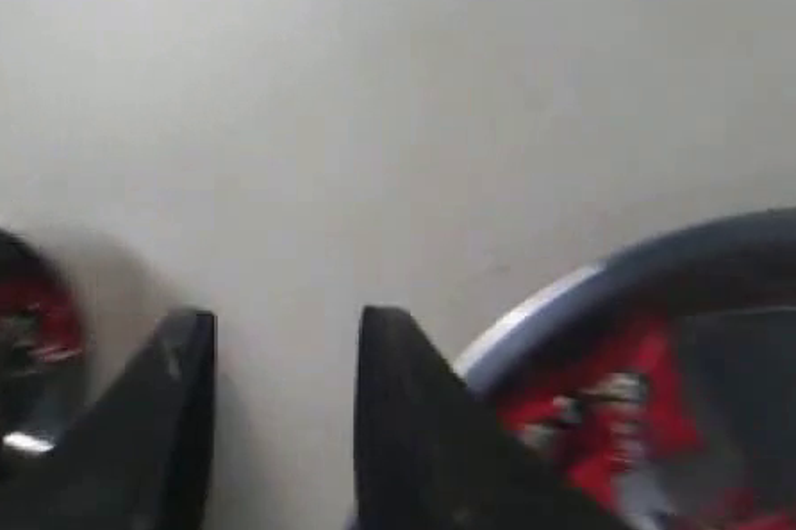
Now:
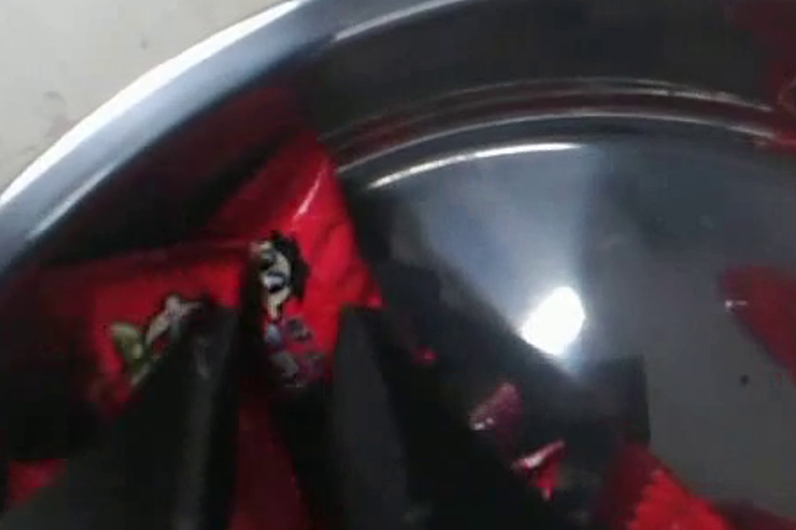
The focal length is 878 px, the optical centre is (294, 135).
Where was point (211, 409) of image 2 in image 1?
on the gripper
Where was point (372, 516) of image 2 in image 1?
on the gripper
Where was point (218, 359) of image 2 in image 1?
on the gripper
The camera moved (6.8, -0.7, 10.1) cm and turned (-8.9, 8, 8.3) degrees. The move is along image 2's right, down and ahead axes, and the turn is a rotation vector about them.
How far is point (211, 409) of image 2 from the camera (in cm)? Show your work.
In image 1: it moves with the camera, so can't triangulate
Depth ≈ 8.8 cm
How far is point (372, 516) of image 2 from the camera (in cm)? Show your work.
In image 1: it moves with the camera, so can't triangulate
Depth ≈ 8.4 cm
